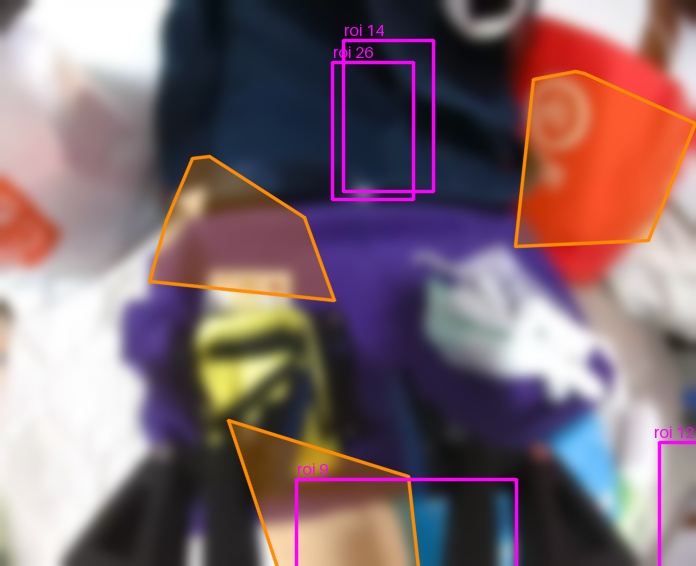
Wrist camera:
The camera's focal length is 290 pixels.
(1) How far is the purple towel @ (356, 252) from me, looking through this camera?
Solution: 246mm.
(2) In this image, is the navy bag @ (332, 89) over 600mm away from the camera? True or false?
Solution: False.
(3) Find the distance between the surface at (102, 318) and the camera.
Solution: 187mm.
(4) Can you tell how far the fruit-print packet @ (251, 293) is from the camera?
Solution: 208mm.
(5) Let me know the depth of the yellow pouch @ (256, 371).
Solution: 161mm.
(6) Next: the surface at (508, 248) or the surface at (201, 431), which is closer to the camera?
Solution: The surface at (201, 431).
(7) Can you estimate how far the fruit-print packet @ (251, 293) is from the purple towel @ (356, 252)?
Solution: 93mm.
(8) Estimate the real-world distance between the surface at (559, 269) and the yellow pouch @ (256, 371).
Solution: 303mm.
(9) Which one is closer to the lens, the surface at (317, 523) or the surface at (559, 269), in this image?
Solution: The surface at (317, 523).
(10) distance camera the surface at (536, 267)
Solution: 248mm.
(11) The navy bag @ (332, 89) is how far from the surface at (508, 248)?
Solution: 234mm.
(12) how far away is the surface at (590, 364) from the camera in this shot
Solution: 180mm.
